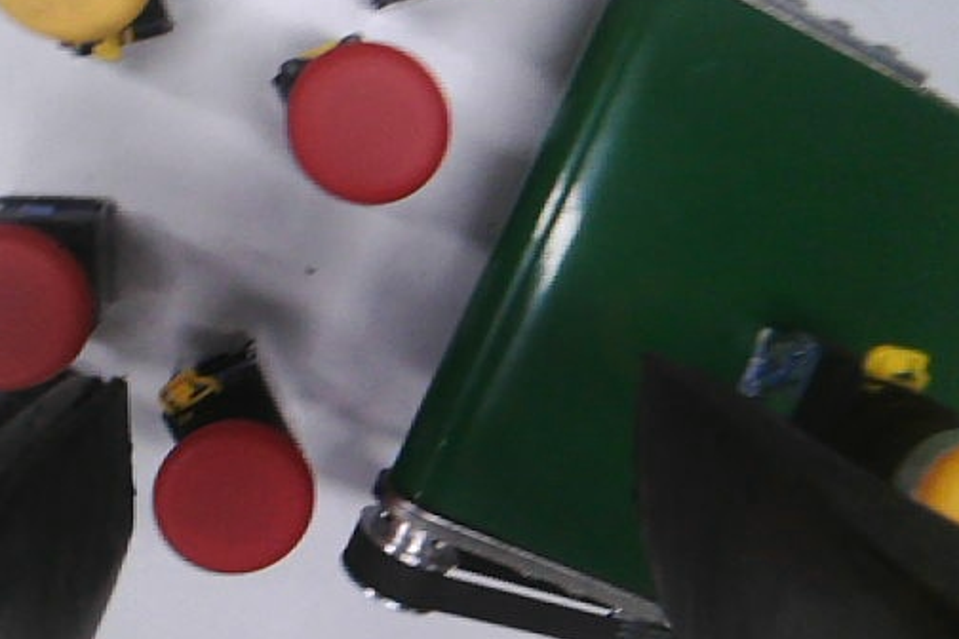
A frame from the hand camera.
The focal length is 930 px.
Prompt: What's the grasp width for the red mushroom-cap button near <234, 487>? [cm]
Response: About 3.7 centimeters.

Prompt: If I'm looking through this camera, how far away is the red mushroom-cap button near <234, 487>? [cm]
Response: I'd estimate 22.2 centimeters.

